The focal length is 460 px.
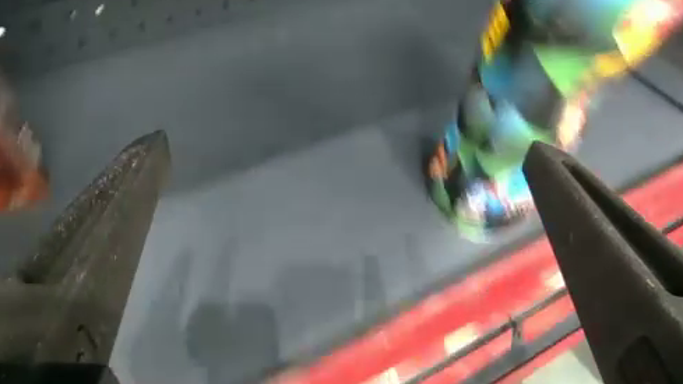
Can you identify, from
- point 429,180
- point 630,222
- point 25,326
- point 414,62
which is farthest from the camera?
point 414,62

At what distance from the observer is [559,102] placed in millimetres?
202

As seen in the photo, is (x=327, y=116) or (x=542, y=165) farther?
(x=327, y=116)

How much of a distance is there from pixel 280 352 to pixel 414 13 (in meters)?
0.33

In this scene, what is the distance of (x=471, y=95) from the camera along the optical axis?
23.0cm

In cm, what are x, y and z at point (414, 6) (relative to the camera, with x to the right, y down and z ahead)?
(6.9, -17.7, 43.5)

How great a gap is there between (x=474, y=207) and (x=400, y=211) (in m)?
0.05

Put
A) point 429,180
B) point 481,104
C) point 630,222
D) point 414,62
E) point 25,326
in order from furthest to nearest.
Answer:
point 414,62, point 429,180, point 481,104, point 630,222, point 25,326

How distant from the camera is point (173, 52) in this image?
0.36 meters

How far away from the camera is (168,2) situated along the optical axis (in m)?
0.36

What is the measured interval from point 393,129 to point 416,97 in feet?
0.14

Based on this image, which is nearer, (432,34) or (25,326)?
(25,326)

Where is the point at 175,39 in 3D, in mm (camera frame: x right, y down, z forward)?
(-141, -130, 375)

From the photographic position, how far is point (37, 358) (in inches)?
2.53

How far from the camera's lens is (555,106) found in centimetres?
20.4

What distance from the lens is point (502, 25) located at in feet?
0.65

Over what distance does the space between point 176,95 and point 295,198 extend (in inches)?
5.13

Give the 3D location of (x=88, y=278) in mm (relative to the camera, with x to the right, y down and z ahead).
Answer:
(-46, 16, 79)

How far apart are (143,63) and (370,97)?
184mm

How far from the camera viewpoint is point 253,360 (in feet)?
0.75

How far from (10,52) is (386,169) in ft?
0.95

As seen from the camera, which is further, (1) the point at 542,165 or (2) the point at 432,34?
(2) the point at 432,34

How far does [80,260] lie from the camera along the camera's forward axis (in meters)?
0.08
